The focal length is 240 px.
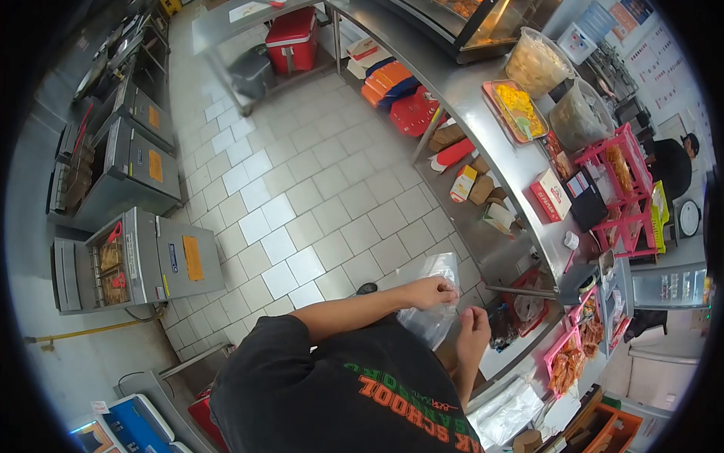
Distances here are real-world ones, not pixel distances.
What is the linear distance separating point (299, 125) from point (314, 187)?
0.472 m

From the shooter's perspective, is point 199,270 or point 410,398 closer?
point 410,398

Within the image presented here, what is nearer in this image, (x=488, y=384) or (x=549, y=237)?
(x=488, y=384)

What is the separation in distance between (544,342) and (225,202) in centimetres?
189.2

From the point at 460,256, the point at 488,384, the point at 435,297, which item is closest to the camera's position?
the point at 435,297

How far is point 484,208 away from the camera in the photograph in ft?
4.303

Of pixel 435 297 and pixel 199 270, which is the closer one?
pixel 435 297

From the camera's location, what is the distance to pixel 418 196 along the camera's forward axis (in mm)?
1468

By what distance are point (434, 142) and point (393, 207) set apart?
0.478 m

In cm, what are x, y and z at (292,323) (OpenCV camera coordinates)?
(-10.6, 14.8, 32.7)

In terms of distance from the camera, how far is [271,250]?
4.589 feet

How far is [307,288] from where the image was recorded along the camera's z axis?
4.482ft

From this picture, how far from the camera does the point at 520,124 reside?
0.681 meters

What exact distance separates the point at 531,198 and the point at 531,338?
93.4 centimetres

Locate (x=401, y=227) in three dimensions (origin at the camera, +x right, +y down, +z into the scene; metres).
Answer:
(0.243, 0.009, 1.439)

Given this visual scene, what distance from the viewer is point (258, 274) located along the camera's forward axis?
1.365 metres

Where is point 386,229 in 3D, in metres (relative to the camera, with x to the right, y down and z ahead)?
(0.152, 0.016, 1.437)

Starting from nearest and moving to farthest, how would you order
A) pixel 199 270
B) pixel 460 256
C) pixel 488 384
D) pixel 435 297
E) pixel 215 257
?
pixel 435 297
pixel 488 384
pixel 199 270
pixel 215 257
pixel 460 256

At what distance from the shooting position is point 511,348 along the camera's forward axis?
1055mm

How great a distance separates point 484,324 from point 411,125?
1.224 meters

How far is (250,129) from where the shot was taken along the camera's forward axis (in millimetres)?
1452

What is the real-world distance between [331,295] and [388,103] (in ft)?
4.038

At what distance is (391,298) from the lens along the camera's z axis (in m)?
0.408
